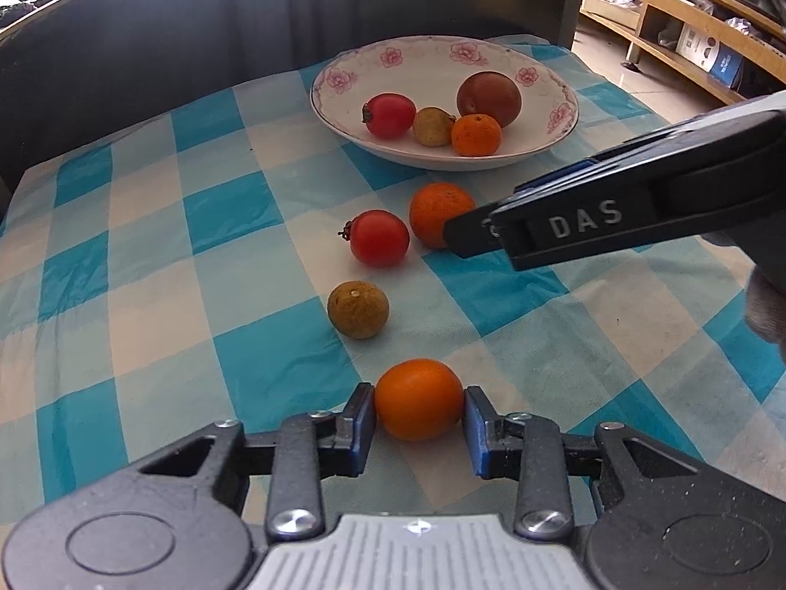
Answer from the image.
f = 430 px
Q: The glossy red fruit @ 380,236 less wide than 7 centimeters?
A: Yes.
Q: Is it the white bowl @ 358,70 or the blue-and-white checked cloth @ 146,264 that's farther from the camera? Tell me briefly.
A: The white bowl, by depth.
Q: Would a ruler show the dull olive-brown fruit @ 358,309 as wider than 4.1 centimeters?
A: No.
